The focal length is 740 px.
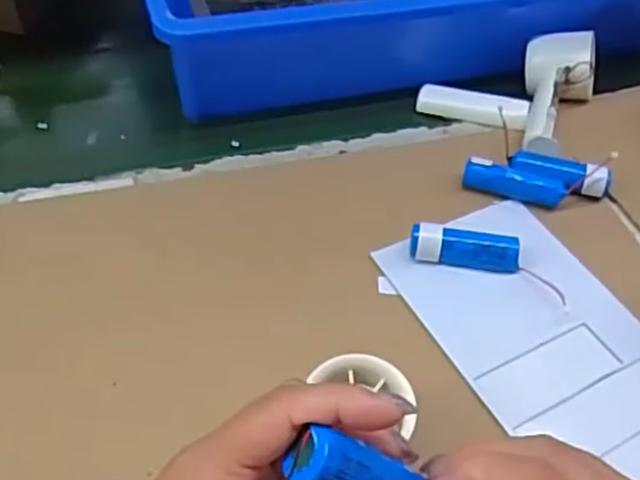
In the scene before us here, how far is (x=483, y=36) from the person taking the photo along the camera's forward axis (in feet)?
2.200

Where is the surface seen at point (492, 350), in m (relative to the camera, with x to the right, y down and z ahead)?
(0.106, 0.068, 0.454)

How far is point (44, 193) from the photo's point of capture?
0.535 meters

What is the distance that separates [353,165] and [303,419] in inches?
13.13

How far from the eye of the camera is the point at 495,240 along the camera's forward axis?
1.598ft

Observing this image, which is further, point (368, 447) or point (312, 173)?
point (312, 173)

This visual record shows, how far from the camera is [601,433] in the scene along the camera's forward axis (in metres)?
0.417

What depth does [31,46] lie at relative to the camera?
0.785 meters

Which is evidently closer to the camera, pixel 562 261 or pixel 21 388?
pixel 21 388

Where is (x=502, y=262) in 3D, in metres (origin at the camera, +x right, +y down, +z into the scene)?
(0.122, 0.015, 0.490)

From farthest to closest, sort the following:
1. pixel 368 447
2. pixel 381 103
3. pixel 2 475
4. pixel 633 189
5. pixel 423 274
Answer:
pixel 381 103
pixel 633 189
pixel 423 274
pixel 2 475
pixel 368 447

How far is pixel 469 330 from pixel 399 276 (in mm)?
60

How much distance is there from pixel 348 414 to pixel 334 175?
1.052 ft

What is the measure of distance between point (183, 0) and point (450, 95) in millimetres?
231

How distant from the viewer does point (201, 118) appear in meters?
0.607

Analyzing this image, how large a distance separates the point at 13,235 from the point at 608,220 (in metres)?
0.416

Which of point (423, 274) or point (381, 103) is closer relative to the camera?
point (423, 274)

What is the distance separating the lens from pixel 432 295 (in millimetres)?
479

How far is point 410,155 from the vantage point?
57.3cm

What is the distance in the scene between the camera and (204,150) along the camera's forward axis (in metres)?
0.584

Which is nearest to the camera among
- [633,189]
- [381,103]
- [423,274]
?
[423,274]

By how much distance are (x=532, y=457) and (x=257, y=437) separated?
0.096 m

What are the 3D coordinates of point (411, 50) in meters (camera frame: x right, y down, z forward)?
(0.081, -0.167, 0.644)
